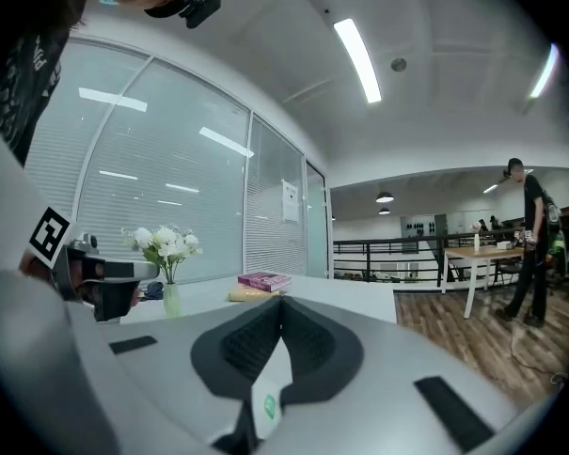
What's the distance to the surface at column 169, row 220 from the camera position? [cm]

70.7

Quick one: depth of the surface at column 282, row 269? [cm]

152.6

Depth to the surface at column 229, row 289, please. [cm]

71.8

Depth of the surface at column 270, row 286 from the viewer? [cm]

57.0

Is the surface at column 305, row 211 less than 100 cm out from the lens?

no

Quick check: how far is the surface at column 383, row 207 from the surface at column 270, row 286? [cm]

418.3

